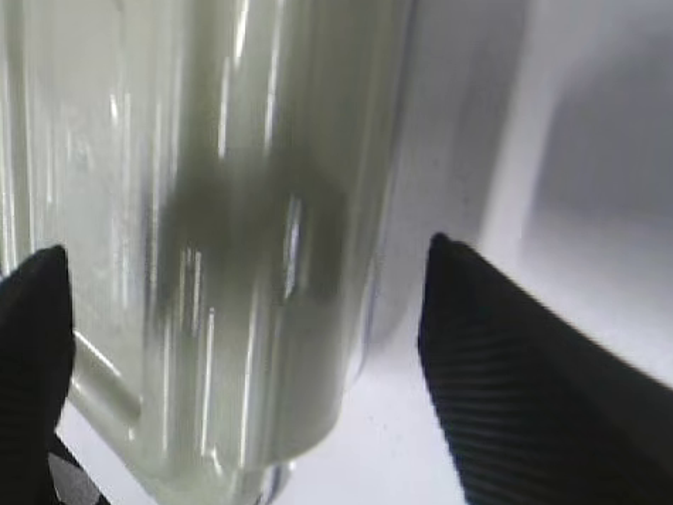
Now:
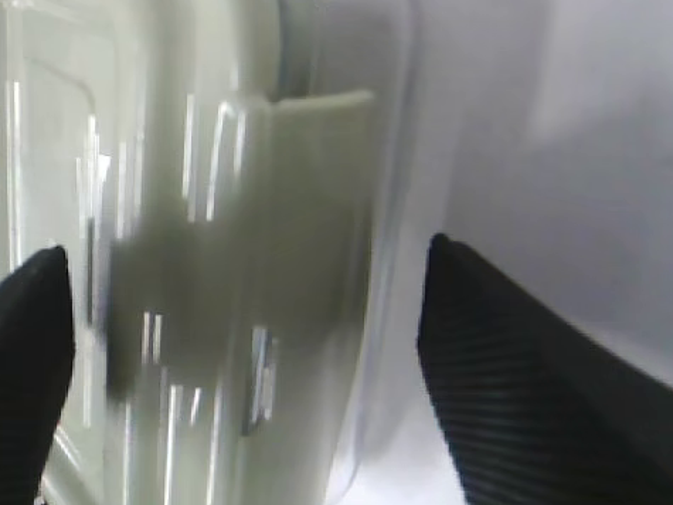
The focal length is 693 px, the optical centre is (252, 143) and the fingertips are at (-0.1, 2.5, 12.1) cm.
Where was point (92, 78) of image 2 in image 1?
out of view
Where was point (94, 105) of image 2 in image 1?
[123, 11]
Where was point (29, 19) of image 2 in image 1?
out of view
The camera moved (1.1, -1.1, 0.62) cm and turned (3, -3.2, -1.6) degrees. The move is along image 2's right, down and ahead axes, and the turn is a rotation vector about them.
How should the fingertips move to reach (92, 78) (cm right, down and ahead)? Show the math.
Same point in image 1: out of view, so can't triangulate
Depth by eye: about 11.0 cm
Right of the camera = (x - centre x) * depth / focal length = (92 - 252) * 11.0 / 693 = -2.5 cm
Down from the camera = (y - centre y) * depth / focal length = (78 - 143) * 11.0 / 693 = -1.0 cm
Offset = (right, down, depth) - fingertips = (-2.5, -1.0, 11.0) - (-0.1, 2.5, 12.1) = (-2.4, -3.5, -1.1) cm
Between the fingers? no
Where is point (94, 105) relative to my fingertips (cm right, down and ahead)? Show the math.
Same point in image 1: (123, 11)
Lens distortion: small
With the camera's turn undone = (123, 11) rotated by (-3, 3.2, 1.6) degrees = (167, 46)
Shift in x = 167 - 94 = 73 px
Pixels from centre = 167 - 252 = -85 px
Depth = (focal length * move right - pixels from centre * move ahead) / shift = (693 * 1.1 - (-85) * 0.62) / 73 = (762.3 - (-52.7)) / 73 = 815 / 73 = 11.2 cm
Right of the camera = (x - centre x) * depth / focal length = (94 - 252) * 11.2 / 693 = -2.6 cm
Down from the camera = (y - centre y) * depth / focal length = (105 - 143) * 11.2 / 693 = -0.6 cm
Offset = (right, down, depth) - fingertips = (-2.6, -0.6, 11.2) - (-0.1, 2.5, 12.1) = (-2.5, -3.1, -0.9) cm
Between the fingers? no
